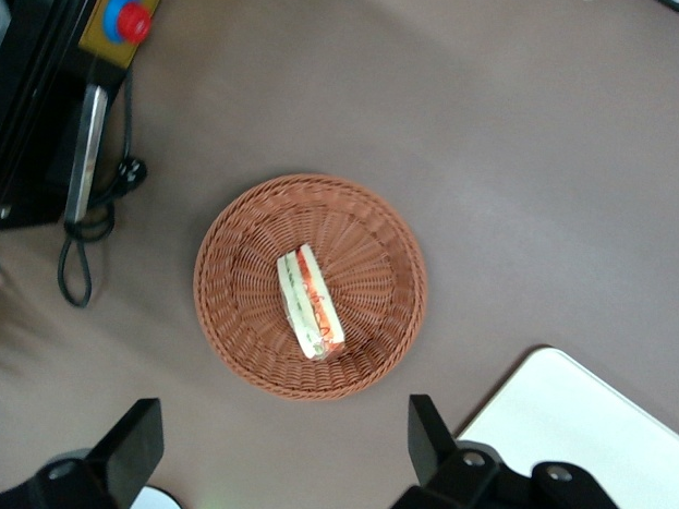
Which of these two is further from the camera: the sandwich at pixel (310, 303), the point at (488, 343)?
The point at (488, 343)
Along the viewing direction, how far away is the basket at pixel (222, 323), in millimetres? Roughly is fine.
Approximately 557 mm
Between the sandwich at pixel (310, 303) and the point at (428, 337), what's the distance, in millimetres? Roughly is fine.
Approximately 194 mm
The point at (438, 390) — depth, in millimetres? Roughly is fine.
Approximately 605 mm
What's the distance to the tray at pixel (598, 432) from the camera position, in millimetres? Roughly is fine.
Approximately 601 mm
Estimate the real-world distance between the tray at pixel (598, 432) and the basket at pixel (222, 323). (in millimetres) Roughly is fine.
Approximately 555 mm
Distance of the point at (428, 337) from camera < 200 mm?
No
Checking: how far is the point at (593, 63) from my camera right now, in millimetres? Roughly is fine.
Approximately 527 mm
